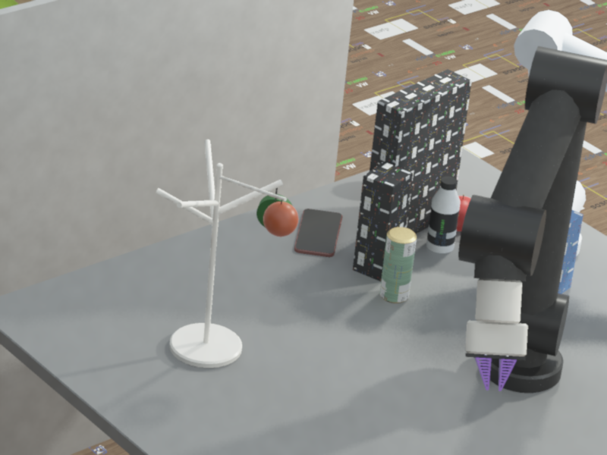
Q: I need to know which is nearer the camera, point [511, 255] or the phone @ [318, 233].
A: point [511, 255]
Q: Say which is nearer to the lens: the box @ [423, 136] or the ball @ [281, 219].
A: the ball
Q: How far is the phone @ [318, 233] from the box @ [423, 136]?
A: 0.9 feet
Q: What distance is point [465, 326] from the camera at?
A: 13.4 feet
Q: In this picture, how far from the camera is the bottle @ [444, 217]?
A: 13.9 feet
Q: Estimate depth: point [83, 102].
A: 14.6 feet
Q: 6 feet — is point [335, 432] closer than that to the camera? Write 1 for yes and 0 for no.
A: 0
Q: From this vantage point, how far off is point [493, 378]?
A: 12.9 feet
